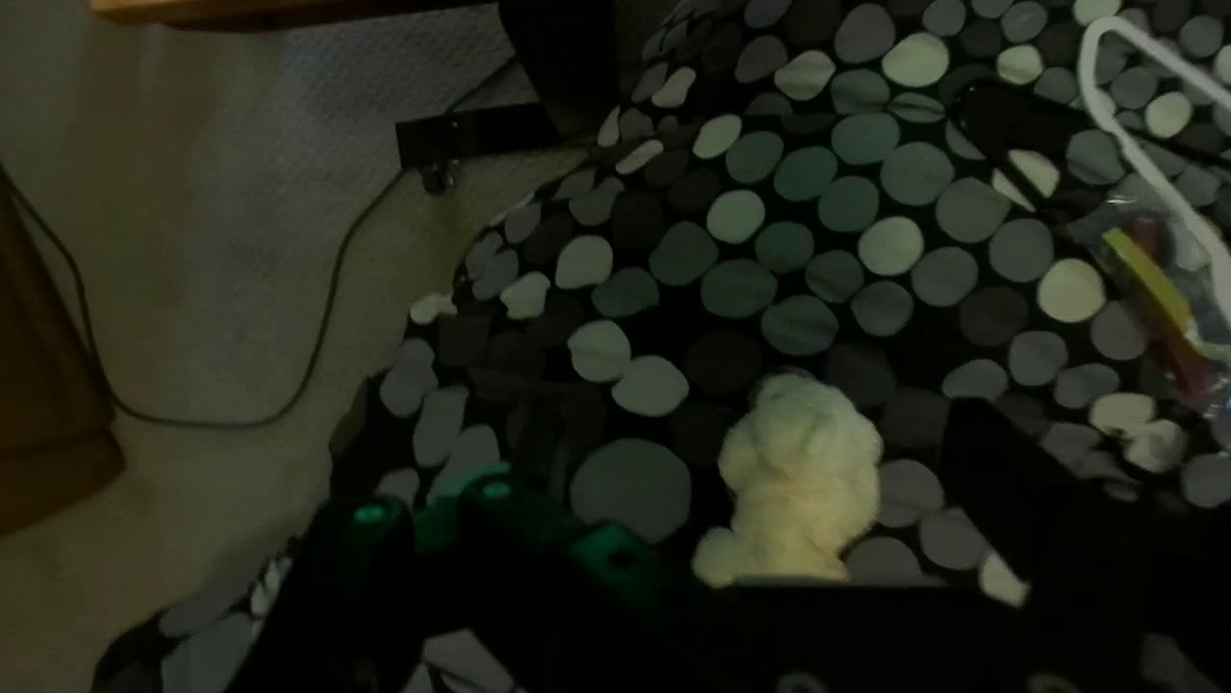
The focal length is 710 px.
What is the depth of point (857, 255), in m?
0.50
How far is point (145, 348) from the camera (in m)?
1.31
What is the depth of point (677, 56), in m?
0.61
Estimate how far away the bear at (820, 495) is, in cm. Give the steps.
Physical size ~ 10.7 cm
Endpoints: (720, 470), (880, 510)
Apparent size = sqrt((880 - 720)**2 + (510 - 470)**2) = 165 px
Depth = focal length * physical size / apparent size = 710 * 10.7 / 165 = 46.0 cm
